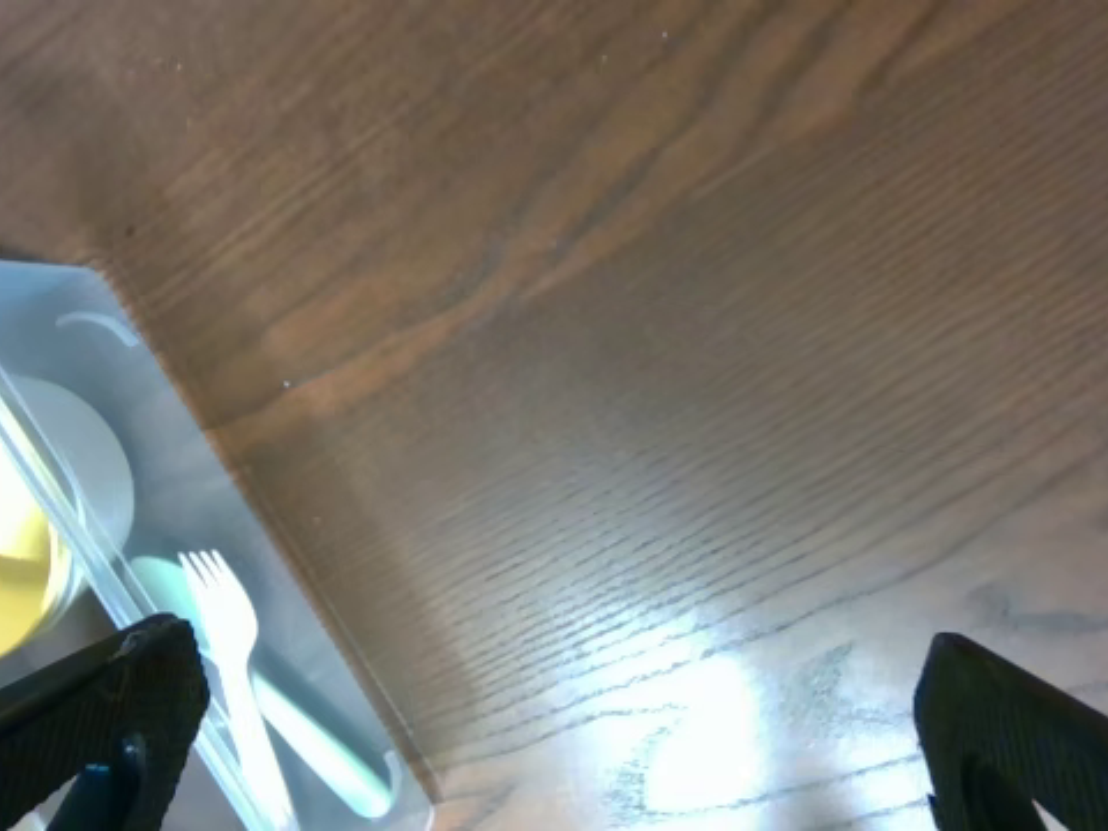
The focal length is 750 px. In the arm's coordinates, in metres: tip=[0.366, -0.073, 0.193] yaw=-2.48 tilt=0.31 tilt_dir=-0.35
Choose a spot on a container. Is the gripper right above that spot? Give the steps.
Container: pixel (5, 322)
Going straight down, the gripper lands at: (640, 417)
Error right in the picture ~ -0.255 m
Error up in the picture ~ 0.036 m
Picture right, in the arm's axes = (cos(yaw), sin(yaw)) = (cos(-2.48), sin(-2.48)) = (-0.789, -0.614)
Picture up, in the arm's axes = (-sin(yaw), cos(yaw)) = (0.614, -0.789)
Move = error right * picture right + error up * picture up = -0.255 * (-0.789, -0.614) + 0.036 * (0.614, -0.789) = (0.223, 0.128) m
Goal = tip + move = (0.366, -0.073) + (0.223, 0.128) = (0.589, 0.055) m
Length of the move = sqrt(0.223**2 + 0.128**2) = 0.257 m
Lined up (within 0.02 m)? 0.257 >= 0.02, so no
